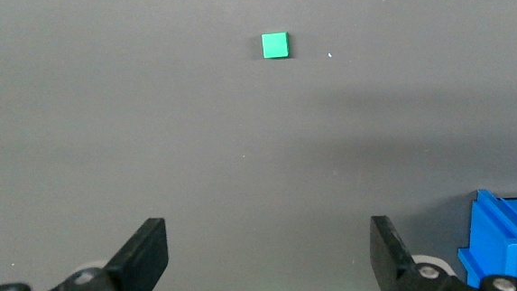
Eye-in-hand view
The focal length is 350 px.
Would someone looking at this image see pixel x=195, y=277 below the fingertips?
Yes.

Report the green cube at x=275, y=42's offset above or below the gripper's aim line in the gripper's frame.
5.0 in up.

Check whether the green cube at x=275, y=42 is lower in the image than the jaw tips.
No.

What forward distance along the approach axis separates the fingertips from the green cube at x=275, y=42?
Roughly 14.8 in.

